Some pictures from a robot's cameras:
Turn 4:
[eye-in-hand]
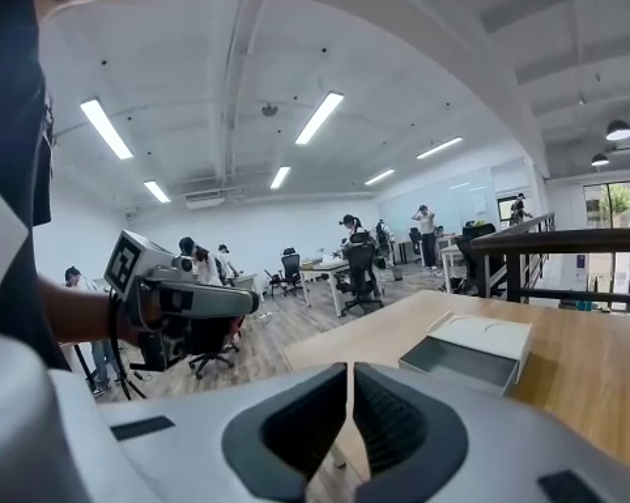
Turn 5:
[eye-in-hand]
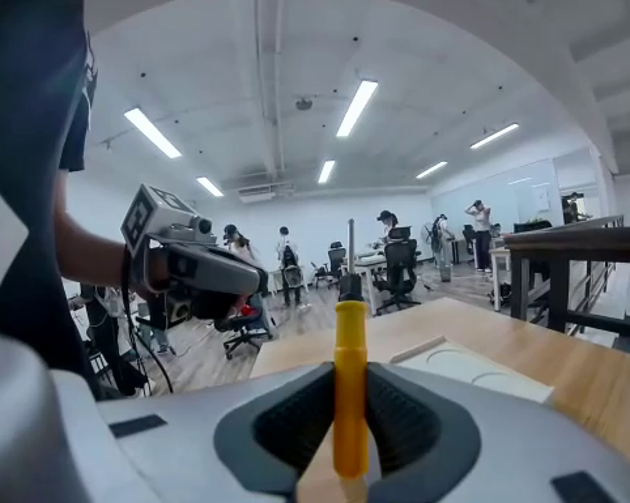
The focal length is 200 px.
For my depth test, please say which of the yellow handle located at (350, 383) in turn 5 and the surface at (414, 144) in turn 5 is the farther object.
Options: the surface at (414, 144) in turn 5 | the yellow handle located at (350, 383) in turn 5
the surface at (414, 144) in turn 5
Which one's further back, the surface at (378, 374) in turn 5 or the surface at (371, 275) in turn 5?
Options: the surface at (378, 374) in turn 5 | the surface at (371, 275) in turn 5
the surface at (371, 275) in turn 5
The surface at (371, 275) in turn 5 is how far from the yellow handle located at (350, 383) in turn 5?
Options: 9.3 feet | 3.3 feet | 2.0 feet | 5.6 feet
9.3 feet
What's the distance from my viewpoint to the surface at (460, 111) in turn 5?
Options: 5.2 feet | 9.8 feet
9.8 feet
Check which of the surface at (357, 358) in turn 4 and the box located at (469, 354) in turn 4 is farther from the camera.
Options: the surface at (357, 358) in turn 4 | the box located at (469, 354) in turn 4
the surface at (357, 358) in turn 4
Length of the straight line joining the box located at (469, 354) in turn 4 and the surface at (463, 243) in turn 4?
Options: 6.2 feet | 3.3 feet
6.2 feet
